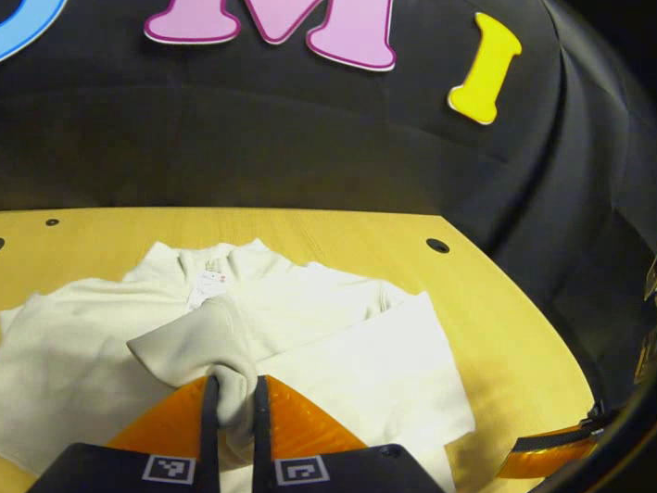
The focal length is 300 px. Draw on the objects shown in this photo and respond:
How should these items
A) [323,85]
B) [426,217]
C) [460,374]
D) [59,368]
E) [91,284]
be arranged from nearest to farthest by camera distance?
[59,368], [91,284], [460,374], [323,85], [426,217]

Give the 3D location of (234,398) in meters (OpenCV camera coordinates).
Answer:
(-0.038, 0.079, 0.114)

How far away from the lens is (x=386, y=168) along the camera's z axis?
1.772 ft

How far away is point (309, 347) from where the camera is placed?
0.279 meters

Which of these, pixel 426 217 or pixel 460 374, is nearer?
pixel 460 374

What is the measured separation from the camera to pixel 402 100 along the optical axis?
43.6cm

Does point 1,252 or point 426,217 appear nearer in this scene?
point 1,252

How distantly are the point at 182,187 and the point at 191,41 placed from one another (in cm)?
27.1

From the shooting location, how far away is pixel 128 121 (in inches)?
12.14

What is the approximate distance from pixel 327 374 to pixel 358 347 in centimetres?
5.0

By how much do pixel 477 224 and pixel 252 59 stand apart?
689mm

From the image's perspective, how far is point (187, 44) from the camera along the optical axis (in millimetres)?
263

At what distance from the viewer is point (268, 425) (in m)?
0.089

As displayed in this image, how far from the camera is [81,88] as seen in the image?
0.234 m

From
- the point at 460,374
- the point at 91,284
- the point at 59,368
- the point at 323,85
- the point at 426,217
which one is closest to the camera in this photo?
the point at 59,368

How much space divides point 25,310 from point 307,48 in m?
0.507

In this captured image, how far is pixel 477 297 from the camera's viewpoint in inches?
17.85

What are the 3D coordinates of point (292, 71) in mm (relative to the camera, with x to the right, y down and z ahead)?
(-30, -275, 347)

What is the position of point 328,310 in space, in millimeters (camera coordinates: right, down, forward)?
(2, 83, 335)

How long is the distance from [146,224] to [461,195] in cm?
66.9

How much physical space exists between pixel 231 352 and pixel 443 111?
55.3cm

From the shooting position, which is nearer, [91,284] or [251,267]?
[91,284]

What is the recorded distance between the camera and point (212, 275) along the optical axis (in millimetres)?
333
